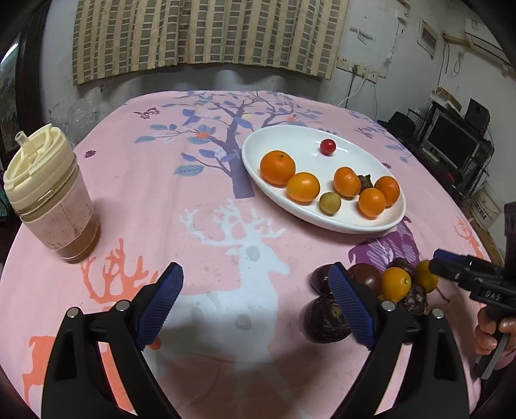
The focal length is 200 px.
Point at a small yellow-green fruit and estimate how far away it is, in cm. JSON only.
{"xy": [330, 203], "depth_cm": 21.4}
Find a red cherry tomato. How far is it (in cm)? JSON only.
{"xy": [327, 147], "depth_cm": 32.4}
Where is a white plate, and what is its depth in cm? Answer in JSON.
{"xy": [284, 135], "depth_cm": 33.5}
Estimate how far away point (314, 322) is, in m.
0.129
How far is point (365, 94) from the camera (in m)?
1.008
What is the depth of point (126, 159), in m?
0.255
